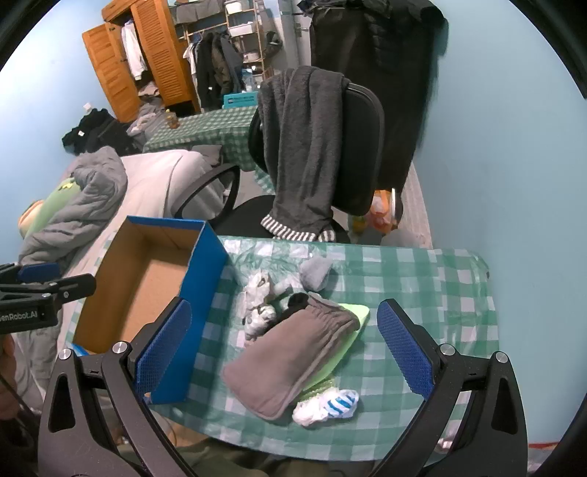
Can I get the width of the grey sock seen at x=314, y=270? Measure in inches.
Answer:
Around 1.9 in across.
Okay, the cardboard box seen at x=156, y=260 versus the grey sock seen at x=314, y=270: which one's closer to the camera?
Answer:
The closer one is the grey sock.
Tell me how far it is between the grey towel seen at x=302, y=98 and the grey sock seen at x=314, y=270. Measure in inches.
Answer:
About 17.8 in, straight-line.
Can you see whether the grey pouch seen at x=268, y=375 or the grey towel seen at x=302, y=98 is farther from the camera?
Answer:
It's the grey towel.
